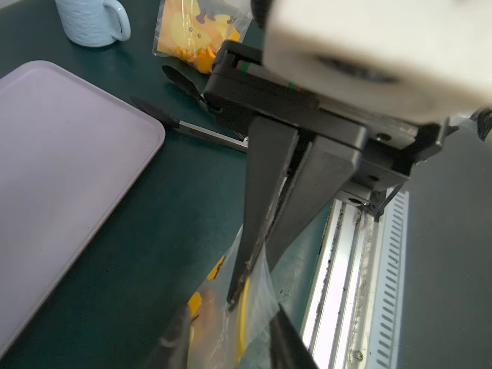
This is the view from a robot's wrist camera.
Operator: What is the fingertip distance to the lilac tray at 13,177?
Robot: About 377 millimetres.
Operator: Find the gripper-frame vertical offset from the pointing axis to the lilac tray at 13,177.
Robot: Down 49 millimetres.
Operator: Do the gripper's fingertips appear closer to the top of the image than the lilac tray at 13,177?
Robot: No.
